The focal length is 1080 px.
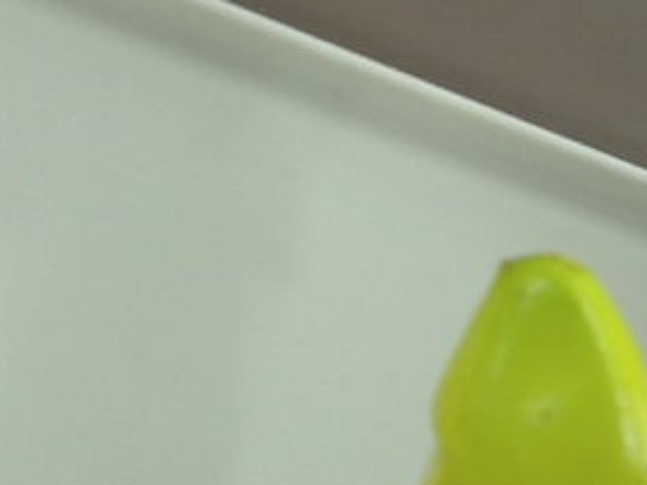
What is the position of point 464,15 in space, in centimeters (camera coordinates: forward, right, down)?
(22.1, 2.9, -4.7)

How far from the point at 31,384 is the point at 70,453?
0.015m

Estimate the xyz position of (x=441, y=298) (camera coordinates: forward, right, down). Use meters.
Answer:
(0.222, 0.024, 0.011)

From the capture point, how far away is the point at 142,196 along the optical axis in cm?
21.6

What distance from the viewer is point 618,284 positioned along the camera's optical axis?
224 mm

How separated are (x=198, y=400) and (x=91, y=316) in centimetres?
2.6

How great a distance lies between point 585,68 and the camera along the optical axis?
22.4cm

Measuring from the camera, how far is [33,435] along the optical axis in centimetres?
21.6

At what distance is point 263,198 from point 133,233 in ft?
0.085

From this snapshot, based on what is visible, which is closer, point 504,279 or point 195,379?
point 504,279

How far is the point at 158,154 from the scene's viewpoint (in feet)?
0.708

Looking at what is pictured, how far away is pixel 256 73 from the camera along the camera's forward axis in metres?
0.216

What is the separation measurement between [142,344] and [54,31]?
63 millimetres

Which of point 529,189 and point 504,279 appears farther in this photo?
point 529,189

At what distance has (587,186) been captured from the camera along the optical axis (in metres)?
0.223

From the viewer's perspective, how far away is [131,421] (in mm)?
217

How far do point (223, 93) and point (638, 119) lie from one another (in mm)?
88

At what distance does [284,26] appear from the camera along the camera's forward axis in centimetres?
21.7

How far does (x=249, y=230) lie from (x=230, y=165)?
13mm

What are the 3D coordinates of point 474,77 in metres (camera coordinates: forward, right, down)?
(0.221, 0.031, -0.034)
